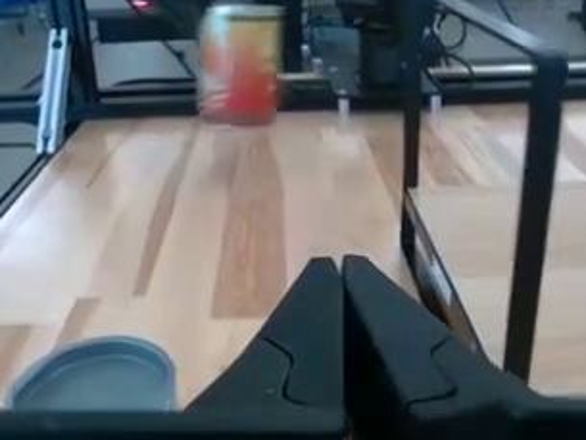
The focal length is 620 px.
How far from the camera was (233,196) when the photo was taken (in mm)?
538

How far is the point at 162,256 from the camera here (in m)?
0.448

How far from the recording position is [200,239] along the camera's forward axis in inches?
18.53

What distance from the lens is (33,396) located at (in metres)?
0.245

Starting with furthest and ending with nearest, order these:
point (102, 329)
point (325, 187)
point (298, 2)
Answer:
1. point (298, 2)
2. point (325, 187)
3. point (102, 329)

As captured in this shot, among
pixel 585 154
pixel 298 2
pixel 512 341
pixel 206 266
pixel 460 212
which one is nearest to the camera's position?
pixel 512 341

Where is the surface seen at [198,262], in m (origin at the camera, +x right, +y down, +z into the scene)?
(-0.067, 0.029, 0.441)

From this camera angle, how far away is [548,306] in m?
0.307

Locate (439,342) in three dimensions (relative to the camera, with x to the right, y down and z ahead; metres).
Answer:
(0.017, 0.014, 0.074)

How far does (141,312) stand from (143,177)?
0.223 meters

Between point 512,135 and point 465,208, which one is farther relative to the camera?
point 512,135

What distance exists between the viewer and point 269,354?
0.070m

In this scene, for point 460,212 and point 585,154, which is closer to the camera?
point 460,212

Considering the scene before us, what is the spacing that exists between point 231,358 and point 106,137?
1.378 ft

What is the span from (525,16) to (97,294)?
5.712 meters

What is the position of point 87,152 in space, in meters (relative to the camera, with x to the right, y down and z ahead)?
(-0.217, -0.071, 0.646)

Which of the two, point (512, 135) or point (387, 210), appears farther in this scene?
point (512, 135)

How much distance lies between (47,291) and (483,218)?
28.4 centimetres

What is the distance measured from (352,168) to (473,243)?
0.780 ft

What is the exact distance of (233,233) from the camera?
1.573 ft

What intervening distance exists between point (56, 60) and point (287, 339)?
2.266 ft

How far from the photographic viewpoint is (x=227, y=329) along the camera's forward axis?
1.214 feet

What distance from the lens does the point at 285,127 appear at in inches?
27.41
